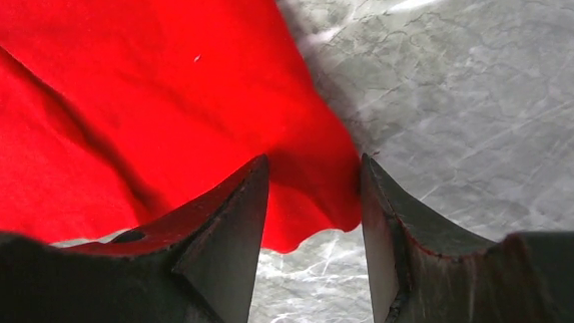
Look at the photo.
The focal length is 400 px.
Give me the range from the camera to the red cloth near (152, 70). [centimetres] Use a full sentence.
The distance between the camera and the red cloth comes out to 14.3cm.
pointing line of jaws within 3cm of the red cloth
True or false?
False
